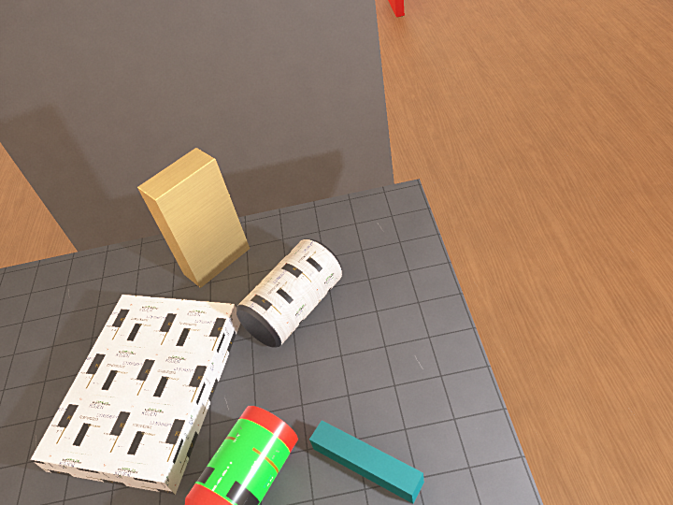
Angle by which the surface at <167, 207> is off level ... 90 degrees
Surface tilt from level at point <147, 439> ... 0 degrees
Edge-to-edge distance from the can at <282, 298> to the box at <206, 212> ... 3.4 inches
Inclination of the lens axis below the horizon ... 47 degrees
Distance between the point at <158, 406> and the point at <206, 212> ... 9.0 inches
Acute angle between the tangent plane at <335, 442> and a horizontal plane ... 0 degrees
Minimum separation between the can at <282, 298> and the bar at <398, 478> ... 4.1 inches
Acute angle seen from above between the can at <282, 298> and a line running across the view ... 53 degrees
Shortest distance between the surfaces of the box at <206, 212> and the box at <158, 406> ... 1.7 inches
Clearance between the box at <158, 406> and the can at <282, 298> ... 0.4 inches
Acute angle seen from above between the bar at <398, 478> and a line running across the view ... 32 degrees
